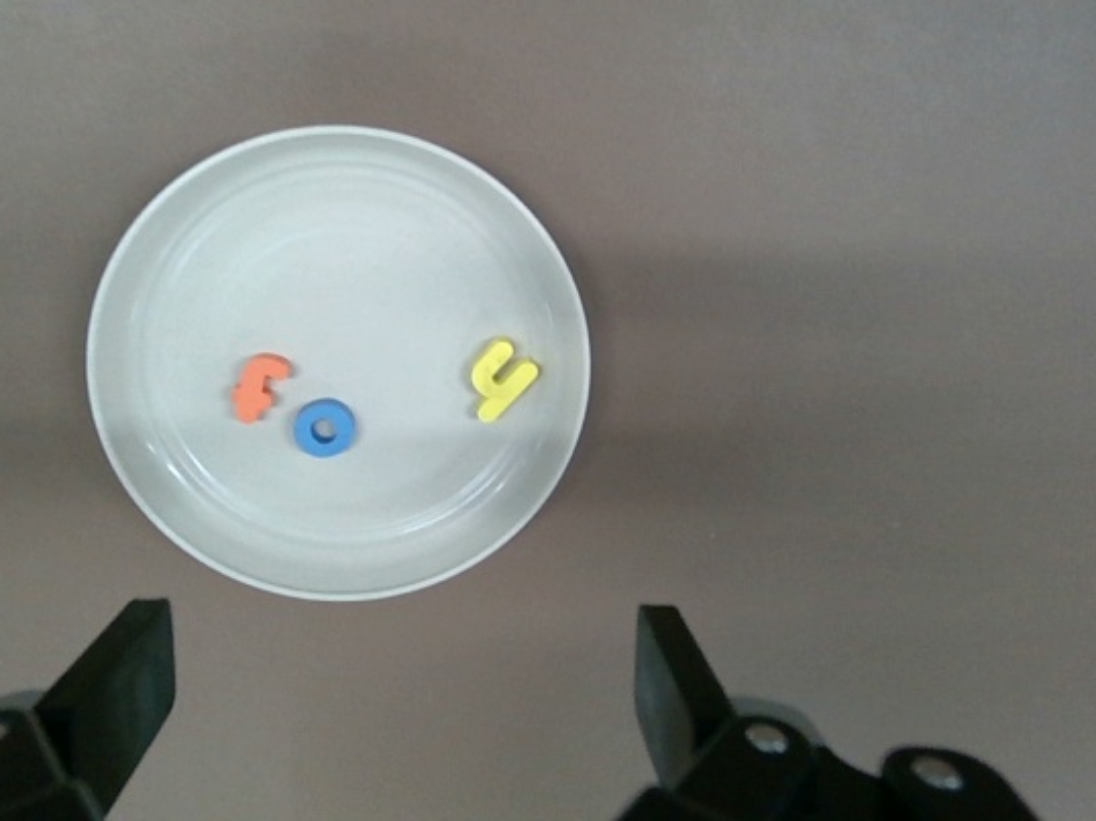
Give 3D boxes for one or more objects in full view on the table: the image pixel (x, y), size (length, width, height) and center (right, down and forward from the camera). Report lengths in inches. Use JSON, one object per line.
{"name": "white plate", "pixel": [284, 343], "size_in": [7.6, 7.6, 0.9], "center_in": [-3.3, -0.6, 12.6]}

